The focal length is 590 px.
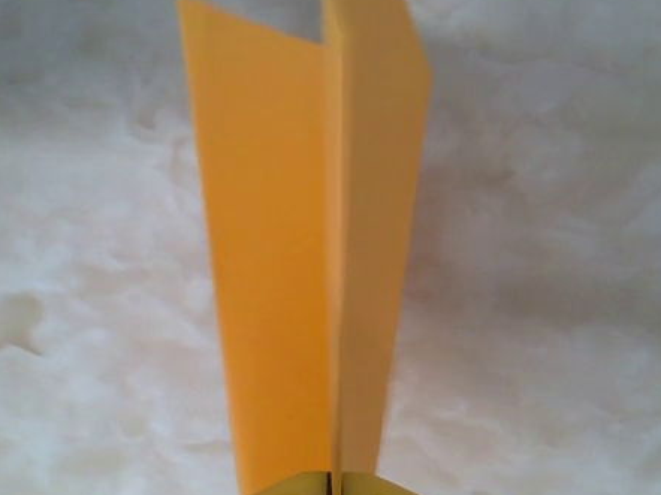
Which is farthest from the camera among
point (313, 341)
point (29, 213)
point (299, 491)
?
point (29, 213)

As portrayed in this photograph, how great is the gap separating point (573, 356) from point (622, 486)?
1.81 inches

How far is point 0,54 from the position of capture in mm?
293

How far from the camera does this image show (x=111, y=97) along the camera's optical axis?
27.3 centimetres

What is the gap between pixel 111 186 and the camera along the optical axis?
0.864 feet

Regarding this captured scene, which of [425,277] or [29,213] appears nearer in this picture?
[425,277]

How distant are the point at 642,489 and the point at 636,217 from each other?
3.71 inches

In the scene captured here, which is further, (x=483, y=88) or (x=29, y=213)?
(x=29, y=213)

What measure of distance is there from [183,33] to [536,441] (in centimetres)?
22.5

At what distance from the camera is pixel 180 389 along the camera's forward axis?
23.6cm

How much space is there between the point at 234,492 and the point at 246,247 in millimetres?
98

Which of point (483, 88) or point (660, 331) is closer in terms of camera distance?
point (660, 331)

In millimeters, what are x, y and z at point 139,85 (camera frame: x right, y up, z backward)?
(-86, 73, -270)

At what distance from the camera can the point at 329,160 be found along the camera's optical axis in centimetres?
23.6

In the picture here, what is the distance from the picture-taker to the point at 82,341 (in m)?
0.251

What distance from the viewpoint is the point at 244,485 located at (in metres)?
0.224

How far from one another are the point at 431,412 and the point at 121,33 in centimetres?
21.9

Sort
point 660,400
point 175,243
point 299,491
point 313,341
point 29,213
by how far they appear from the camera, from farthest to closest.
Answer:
point 29,213 > point 175,243 > point 313,341 > point 660,400 > point 299,491

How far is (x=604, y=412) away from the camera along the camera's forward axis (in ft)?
0.654

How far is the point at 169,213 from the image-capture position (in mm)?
254

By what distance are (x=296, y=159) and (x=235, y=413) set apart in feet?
0.350

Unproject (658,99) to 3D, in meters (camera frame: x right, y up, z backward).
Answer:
(0.120, 0.054, -0.217)

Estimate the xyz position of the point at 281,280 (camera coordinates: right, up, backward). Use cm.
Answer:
(-2.0, -1.4, -23.9)
